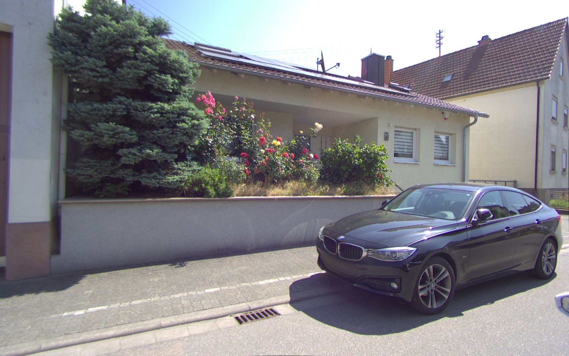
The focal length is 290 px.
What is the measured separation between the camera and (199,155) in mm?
6480

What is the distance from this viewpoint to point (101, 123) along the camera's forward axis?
476cm

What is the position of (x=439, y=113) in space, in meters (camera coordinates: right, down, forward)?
(6.43, -2.68, 12.24)

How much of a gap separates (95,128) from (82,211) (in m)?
1.23

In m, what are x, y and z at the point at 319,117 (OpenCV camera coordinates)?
(1.23, -2.28, 11.05)

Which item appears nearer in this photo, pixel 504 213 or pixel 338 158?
pixel 504 213

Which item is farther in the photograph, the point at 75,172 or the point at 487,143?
the point at 487,143

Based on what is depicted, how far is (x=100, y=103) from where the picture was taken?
4.86m

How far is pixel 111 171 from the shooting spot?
4756 mm

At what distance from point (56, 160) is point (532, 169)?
1961 cm

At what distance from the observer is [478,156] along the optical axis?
678 inches

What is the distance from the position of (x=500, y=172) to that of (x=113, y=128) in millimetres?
18947

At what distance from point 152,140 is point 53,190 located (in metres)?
1.68

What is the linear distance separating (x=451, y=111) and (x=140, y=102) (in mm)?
11957

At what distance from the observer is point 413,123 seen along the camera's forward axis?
1150 centimetres

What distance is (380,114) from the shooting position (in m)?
10.7

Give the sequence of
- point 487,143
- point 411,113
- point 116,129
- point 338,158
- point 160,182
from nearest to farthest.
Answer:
1. point 116,129
2. point 160,182
3. point 338,158
4. point 411,113
5. point 487,143

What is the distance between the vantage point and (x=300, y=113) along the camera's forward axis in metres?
10.5

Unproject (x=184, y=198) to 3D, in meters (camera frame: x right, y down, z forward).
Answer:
(-1.87, 0.31, 5.34)

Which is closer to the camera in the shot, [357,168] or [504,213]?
[504,213]

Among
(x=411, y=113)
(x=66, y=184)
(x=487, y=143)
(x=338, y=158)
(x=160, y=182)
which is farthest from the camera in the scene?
(x=487, y=143)

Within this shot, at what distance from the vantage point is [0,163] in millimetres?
4246

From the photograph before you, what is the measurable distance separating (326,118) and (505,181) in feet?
39.0
